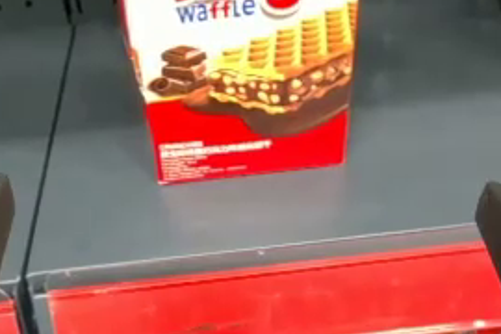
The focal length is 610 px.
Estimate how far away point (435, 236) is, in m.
0.272
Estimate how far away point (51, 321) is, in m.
0.263
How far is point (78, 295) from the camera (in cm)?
26.1
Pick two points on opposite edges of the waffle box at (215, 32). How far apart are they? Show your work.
Physical span ≈ 10.6 cm
Edges: (127, 32), (355, 32)
Span in pixels = 355 - 127 = 228 px
